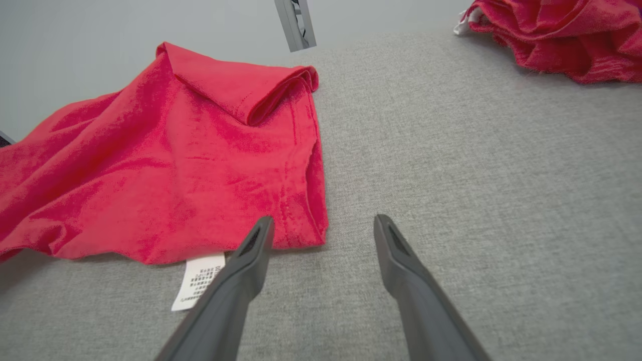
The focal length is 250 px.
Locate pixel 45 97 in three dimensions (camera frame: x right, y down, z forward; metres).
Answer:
(-0.792, -0.242, 0.680)

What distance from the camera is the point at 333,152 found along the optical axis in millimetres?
164

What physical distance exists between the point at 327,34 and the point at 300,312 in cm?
63.9

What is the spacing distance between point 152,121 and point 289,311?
0.710ft

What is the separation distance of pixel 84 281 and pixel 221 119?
14.1cm

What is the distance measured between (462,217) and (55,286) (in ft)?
0.80

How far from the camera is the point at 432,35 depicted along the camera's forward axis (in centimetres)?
26.3

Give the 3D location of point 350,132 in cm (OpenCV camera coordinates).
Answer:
(2.2, -3.4, 17.4)

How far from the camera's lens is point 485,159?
5.31 inches

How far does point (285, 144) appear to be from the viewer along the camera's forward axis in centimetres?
17.6

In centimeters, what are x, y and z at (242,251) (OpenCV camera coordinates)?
(-2.6, 2.4, 8.6)

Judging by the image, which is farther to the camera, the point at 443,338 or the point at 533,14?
the point at 533,14

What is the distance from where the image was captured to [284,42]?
603 mm

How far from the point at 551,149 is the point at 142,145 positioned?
29.5 cm

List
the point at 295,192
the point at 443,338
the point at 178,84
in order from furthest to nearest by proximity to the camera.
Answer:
1. the point at 178,84
2. the point at 295,192
3. the point at 443,338

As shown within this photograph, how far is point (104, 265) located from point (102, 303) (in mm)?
25

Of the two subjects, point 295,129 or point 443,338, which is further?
point 295,129

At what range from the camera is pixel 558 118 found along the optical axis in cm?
14.2

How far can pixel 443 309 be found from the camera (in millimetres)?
62

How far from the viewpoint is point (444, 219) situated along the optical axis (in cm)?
11.9

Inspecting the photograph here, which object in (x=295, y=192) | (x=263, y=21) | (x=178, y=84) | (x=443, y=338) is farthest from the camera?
(x=263, y=21)

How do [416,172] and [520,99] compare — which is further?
[520,99]

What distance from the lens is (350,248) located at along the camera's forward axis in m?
0.12
